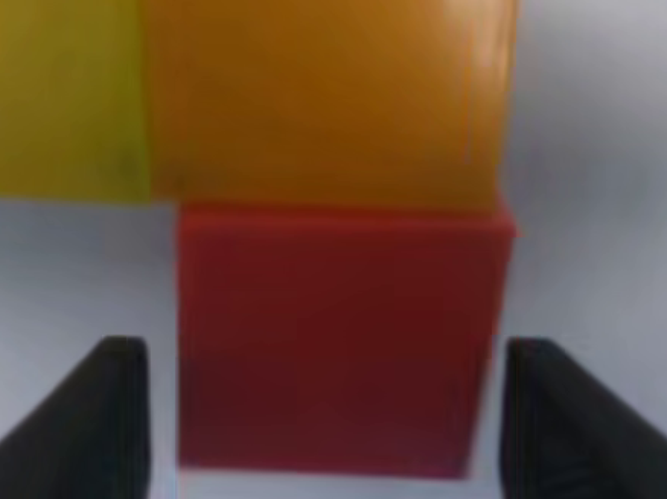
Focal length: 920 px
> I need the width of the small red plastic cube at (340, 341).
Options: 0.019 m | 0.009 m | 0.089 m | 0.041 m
0.041 m
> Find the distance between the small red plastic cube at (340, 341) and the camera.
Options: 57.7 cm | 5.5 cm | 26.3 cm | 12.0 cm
12.0 cm
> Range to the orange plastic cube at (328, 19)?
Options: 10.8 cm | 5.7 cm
10.8 cm
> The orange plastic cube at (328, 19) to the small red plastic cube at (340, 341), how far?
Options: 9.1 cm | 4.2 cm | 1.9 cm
4.2 cm
